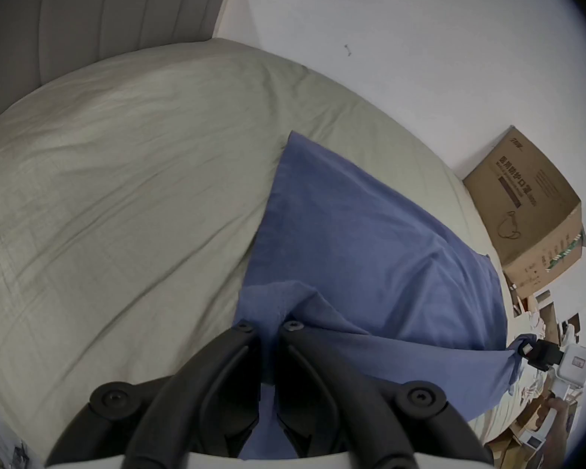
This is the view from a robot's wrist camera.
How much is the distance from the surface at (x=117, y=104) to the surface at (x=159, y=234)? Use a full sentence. The 3D distance between the surface at (x=117, y=104) and the surface at (x=159, y=234) comes to 23.4 centimetres.
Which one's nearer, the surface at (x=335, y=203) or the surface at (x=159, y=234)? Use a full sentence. The surface at (x=335, y=203) and the surface at (x=159, y=234) differ in depth, and the closer of them is the surface at (x=159, y=234).
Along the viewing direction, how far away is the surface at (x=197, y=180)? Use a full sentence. The camera is separated from the surface at (x=197, y=180) by 17.9 centimetres.
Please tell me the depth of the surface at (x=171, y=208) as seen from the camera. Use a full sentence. The distance from the camera to the surface at (x=171, y=208) is 15.2 centimetres.
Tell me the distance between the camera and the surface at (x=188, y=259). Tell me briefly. The depth at the surface at (x=188, y=259) is 13.8 centimetres.
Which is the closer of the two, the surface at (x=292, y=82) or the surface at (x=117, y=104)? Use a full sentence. Of the two, the surface at (x=292, y=82) and the surface at (x=117, y=104), the one nearest the camera is the surface at (x=117, y=104).
